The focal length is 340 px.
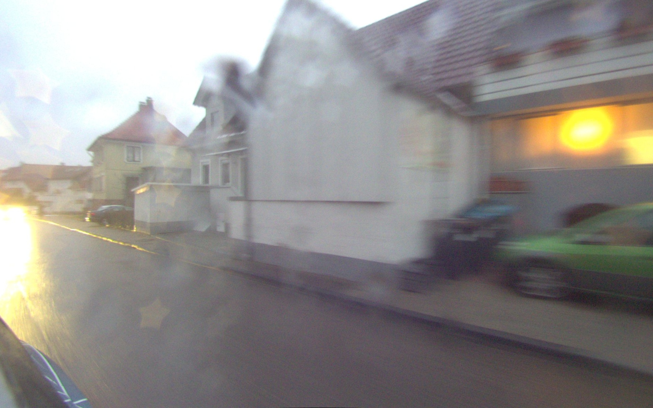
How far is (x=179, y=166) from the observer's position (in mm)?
36582

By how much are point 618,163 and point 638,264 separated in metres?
3.83

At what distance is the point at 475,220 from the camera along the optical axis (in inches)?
269

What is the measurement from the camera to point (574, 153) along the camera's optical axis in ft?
24.4

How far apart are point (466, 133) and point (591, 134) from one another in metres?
2.51

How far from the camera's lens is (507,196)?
7.87 m

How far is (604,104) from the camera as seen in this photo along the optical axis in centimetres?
703

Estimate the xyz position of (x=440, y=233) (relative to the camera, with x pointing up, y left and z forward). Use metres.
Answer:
(-0.58, -2.31, 6.61)

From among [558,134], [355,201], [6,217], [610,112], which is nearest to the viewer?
[355,201]

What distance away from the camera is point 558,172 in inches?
298

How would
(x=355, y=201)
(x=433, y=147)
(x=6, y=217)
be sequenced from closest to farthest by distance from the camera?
(x=355, y=201) → (x=433, y=147) → (x=6, y=217)

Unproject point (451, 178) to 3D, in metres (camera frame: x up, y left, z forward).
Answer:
(0.50, -2.73, 7.12)

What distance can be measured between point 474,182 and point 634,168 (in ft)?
9.68

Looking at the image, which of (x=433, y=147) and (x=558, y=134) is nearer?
(x=433, y=147)

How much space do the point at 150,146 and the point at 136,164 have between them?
220 centimetres

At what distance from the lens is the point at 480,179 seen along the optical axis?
8363 mm

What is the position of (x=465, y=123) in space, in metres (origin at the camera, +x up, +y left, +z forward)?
(1.75, -3.27, 7.71)

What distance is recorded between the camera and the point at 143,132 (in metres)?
35.0

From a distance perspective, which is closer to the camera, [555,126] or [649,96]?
[649,96]

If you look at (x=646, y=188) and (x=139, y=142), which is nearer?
(x=646, y=188)

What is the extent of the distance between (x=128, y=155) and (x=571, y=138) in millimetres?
35790

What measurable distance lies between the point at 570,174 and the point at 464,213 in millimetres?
2635

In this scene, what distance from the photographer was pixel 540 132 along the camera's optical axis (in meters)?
7.91
